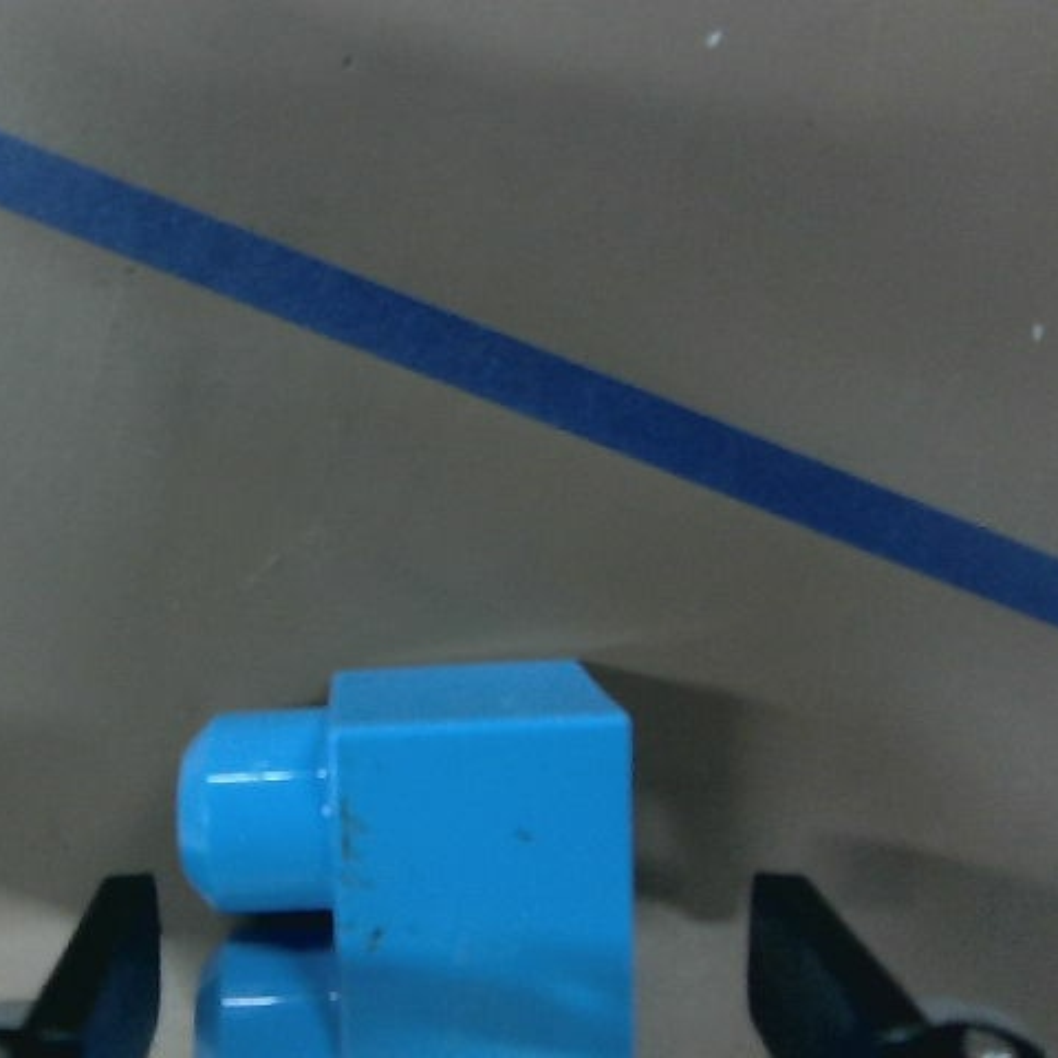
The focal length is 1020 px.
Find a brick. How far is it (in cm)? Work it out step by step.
Pixel: (444, 860)
Opposite edges: (181, 859), (633, 859)
Apparent span = 633 − 181 = 452 px
True span ≈ 5.5 cm
Depth = focal length × true span ÷ apparent span = 1020 × 5.5 ÷ 452 = 12.4 cm
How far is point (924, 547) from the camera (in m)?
0.155
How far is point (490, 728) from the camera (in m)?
0.117
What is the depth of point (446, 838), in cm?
11.8
